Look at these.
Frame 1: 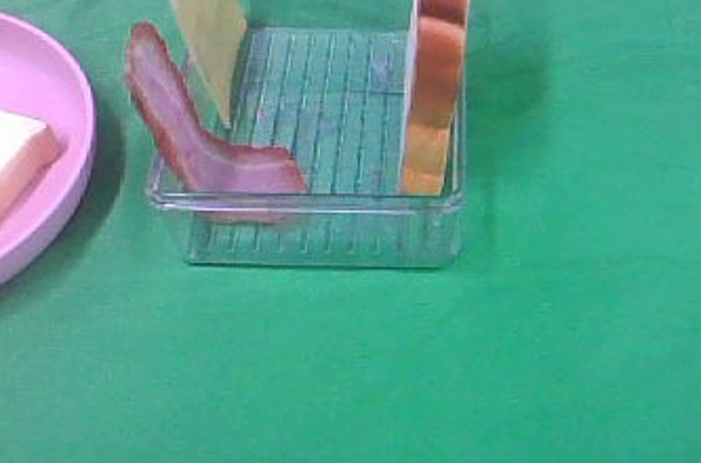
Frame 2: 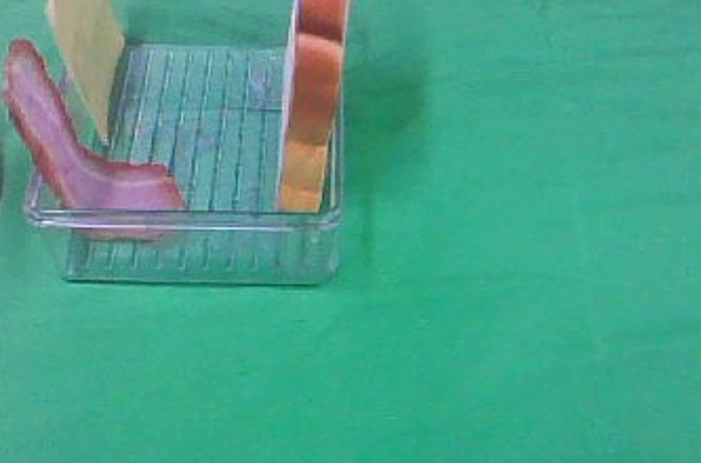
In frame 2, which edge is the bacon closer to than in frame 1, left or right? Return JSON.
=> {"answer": "left"}
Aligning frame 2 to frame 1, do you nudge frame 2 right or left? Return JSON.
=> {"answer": "right"}
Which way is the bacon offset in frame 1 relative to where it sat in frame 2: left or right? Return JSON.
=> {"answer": "right"}
